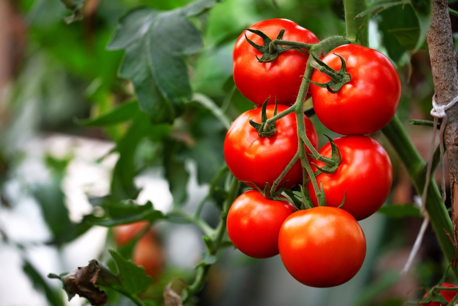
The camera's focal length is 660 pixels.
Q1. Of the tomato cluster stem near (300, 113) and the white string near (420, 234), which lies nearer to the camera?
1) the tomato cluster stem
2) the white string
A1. 1

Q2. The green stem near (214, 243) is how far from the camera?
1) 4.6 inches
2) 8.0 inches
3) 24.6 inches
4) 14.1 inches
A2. 3

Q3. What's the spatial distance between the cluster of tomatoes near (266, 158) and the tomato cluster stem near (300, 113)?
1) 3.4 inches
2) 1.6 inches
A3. 2

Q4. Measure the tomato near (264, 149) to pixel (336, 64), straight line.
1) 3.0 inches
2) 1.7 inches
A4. 1

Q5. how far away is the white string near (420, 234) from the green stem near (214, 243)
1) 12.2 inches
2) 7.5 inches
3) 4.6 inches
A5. 2

